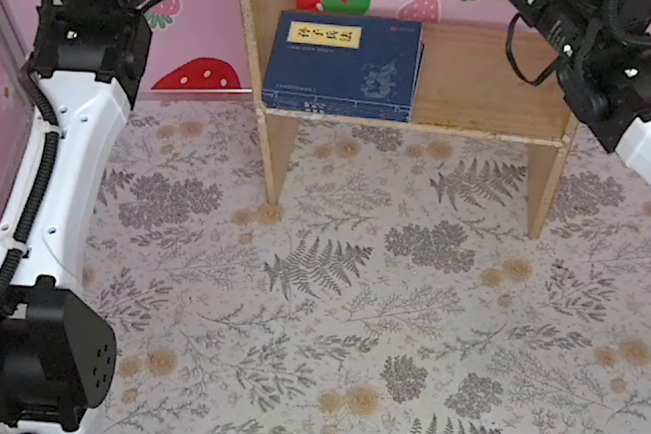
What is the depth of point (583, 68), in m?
0.589
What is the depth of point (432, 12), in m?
1.163
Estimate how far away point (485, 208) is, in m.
1.098
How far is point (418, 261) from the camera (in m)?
1.038
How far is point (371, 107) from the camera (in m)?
0.888
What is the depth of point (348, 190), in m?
1.122
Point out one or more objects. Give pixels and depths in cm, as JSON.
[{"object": "blue book", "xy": [358, 67], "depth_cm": 91.4}, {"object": "wooden two-tier bookshelf", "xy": [482, 90], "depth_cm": 95.0}]
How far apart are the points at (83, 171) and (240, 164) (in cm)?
60.4
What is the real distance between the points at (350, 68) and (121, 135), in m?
0.473
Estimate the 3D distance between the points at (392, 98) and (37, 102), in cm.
44.2
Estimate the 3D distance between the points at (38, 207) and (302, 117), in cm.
45.2
